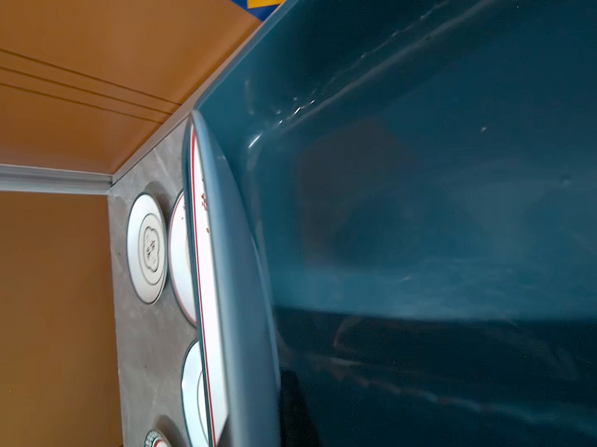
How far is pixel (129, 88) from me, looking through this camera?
38.6 cm
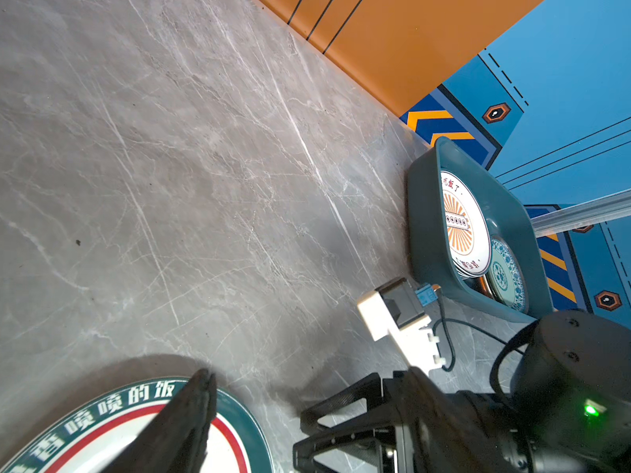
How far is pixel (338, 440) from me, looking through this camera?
18.7 cm
